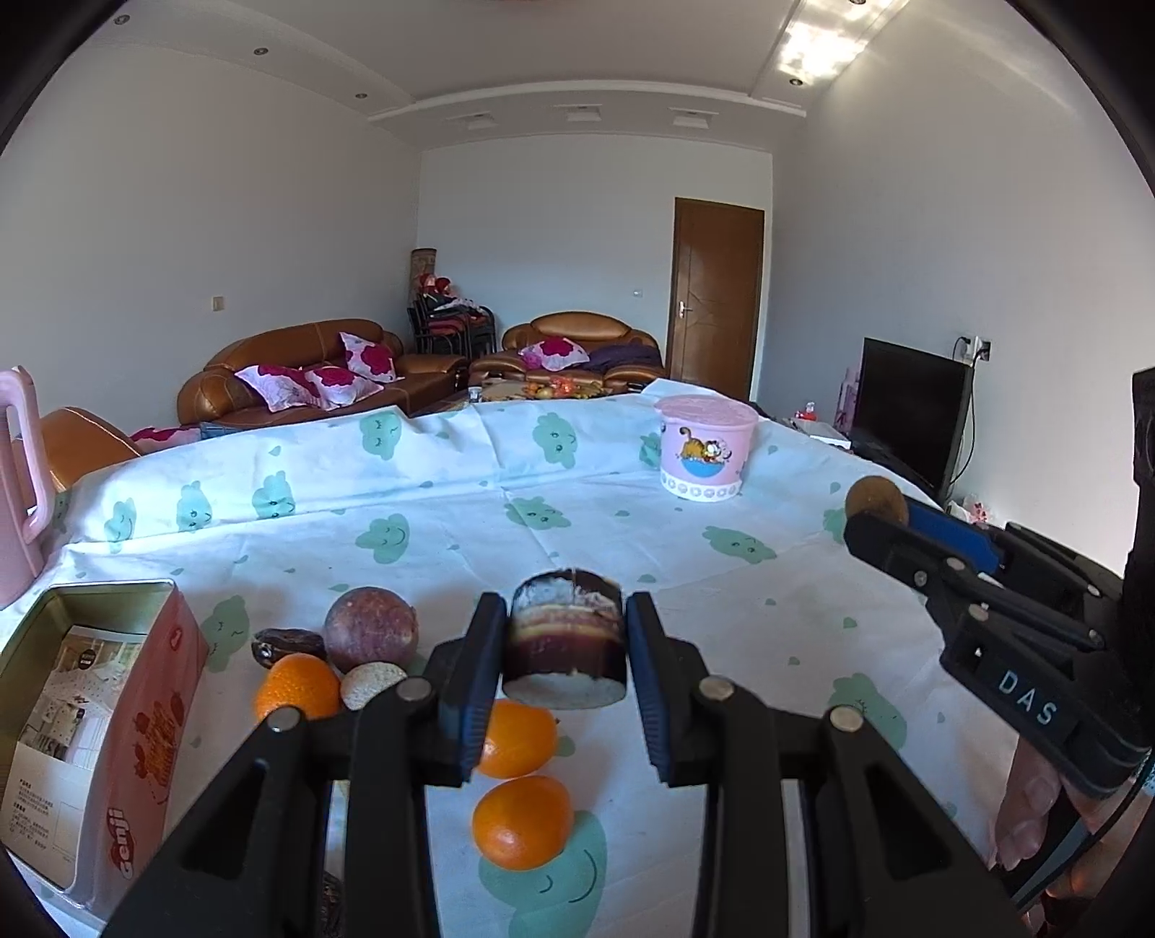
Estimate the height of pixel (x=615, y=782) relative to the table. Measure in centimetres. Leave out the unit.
0.0
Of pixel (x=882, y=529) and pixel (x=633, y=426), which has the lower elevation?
pixel (x=633, y=426)
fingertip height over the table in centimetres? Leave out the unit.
8.9
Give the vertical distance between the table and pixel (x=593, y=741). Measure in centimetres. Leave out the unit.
0.0
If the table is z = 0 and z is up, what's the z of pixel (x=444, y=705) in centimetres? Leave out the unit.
10.8
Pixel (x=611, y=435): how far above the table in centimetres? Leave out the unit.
3.1
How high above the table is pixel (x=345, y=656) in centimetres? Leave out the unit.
2.9
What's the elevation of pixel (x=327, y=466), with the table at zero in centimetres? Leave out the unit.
3.0
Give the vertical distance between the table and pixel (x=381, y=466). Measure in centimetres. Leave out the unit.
2.4
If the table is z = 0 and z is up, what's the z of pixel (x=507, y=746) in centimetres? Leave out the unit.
2.4
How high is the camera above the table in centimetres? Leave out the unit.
17.6
